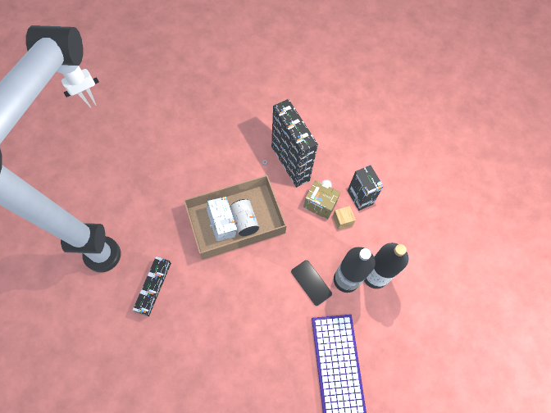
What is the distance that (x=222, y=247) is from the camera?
1533 mm

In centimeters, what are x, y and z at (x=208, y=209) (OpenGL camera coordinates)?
(-22.8, -1.0, -159.6)

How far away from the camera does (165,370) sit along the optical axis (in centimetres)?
145.0

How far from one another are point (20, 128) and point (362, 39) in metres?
1.40

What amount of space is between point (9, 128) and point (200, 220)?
79.0 cm

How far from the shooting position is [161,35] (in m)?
1.94

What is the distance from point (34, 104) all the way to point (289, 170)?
3.357 feet

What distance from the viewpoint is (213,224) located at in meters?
1.57

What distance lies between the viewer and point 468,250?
63.96 inches

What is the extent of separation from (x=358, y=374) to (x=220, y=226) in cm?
63.7

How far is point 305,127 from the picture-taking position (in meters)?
1.48

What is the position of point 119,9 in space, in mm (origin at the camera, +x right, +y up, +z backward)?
(-665, 839, -1985)

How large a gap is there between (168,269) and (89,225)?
0.31 m

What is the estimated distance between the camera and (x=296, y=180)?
165.1 centimetres

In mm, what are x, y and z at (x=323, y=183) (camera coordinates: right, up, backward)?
(170, 83, -1666)

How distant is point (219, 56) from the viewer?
190.5cm

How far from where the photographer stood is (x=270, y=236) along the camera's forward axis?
1.61m
